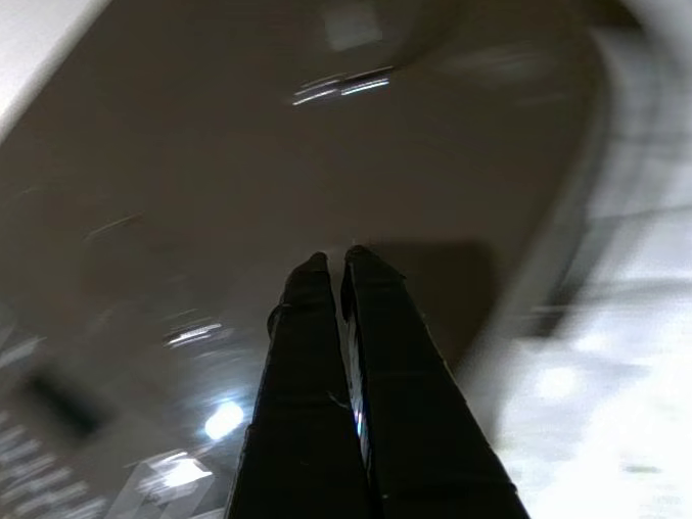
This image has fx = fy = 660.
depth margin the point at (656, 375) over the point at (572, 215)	16 cm
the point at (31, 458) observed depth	24 cm
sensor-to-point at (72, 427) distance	24 cm
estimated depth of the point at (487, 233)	23 cm
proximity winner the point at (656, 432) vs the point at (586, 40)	the point at (586, 40)
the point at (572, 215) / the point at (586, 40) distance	7 cm
